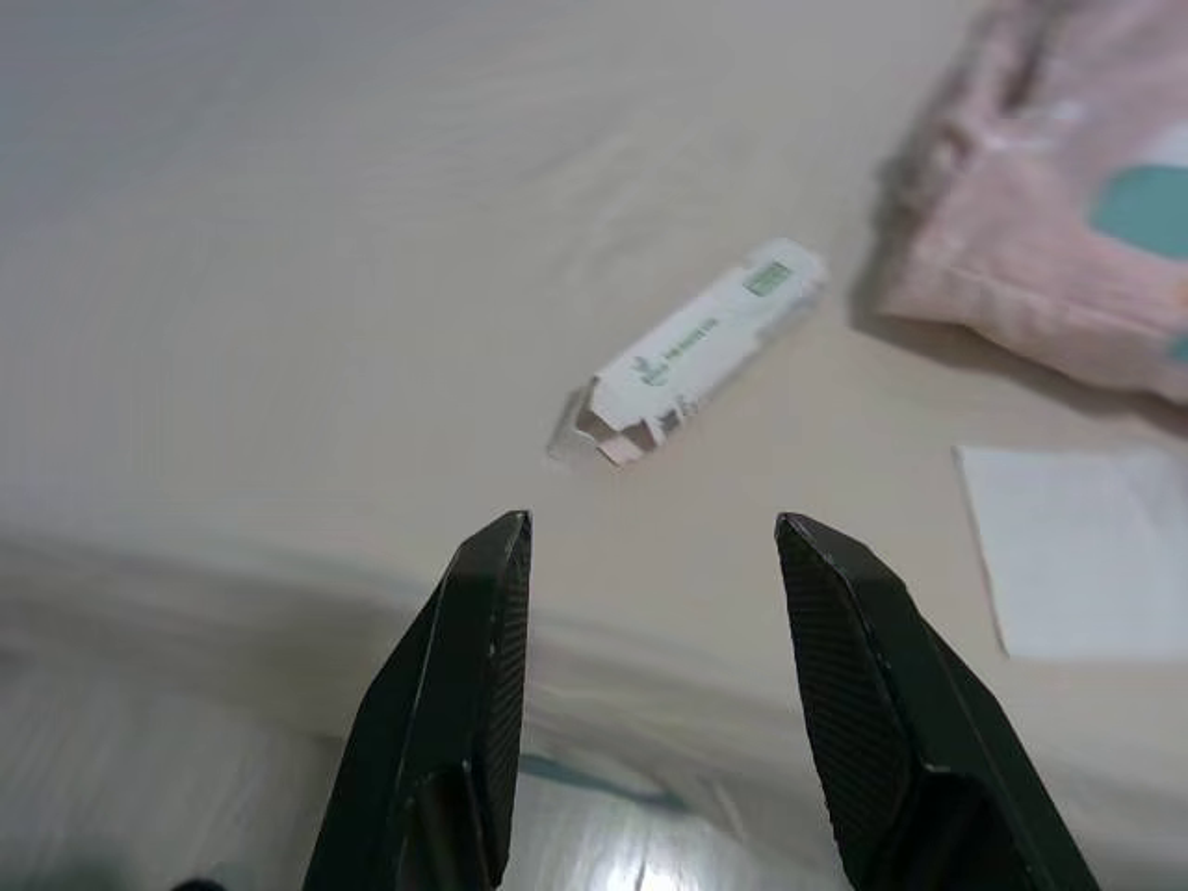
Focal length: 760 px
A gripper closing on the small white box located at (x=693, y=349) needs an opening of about 4.2 centimeters.
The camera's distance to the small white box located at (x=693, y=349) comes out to 35.5 centimeters.
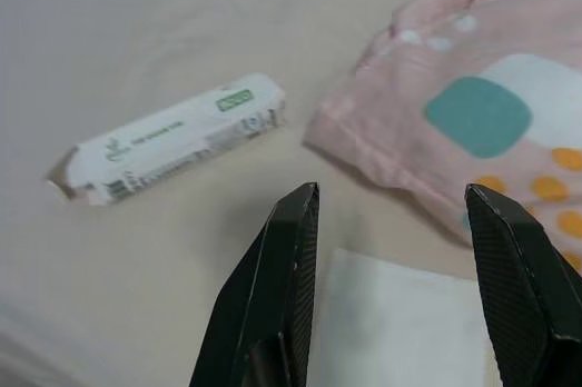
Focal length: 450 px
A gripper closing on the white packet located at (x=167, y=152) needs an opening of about 4.3 centimeters.
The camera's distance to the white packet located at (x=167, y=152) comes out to 30.3 centimeters.
